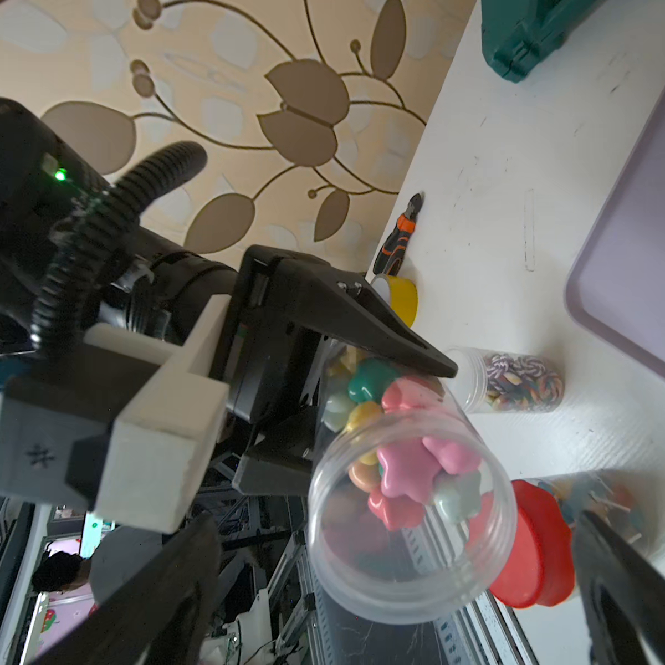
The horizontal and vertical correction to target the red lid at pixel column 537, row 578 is 90 mm right and 138 mm down.
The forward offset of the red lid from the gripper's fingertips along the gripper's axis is 75 mm.
